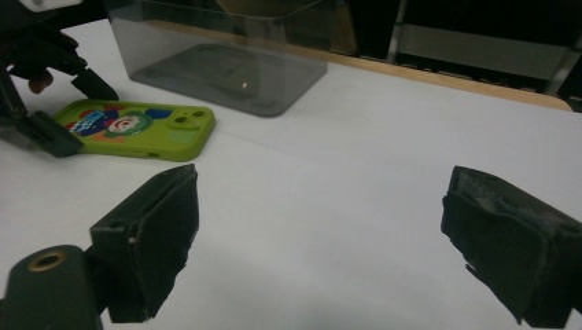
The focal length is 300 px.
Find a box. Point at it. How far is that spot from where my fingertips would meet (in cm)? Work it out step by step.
Where the fingertips would meet: at (314, 182), depth ≈ 11.2 cm
Box: at (229, 51), depth ≈ 28.6 cm
Ahead = object depth − fingertip depth = 28.6 − 11.2 = 17.4 cm
Right of the fingertips ≈ -6.7 cm
Down from the fingertips ≈ -11.5 cm
Total distance = √(ahead² + right² + down²) = √(17.4² + (-6.7)² + (-11.5)²) = 21.9 cm
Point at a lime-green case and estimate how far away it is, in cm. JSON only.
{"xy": [120, 128], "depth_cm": 27.4}
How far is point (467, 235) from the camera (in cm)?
8.2
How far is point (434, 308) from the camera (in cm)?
16.5
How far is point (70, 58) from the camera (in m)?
0.282
